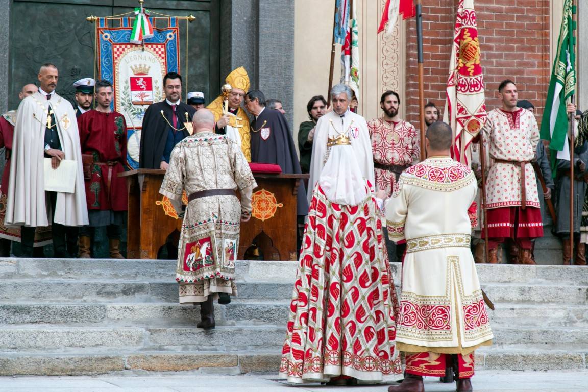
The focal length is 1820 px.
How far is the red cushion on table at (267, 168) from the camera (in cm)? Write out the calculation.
Edge pixels: (250, 167), (281, 169)
Real size ≈ 29.6 cm
Size in the image = √((281 − 250)² + (169 − 167)²) = 31 px
Depth = focal length × real size / size in the image = 1820 × 29.6 / 31 = 1737.8 cm
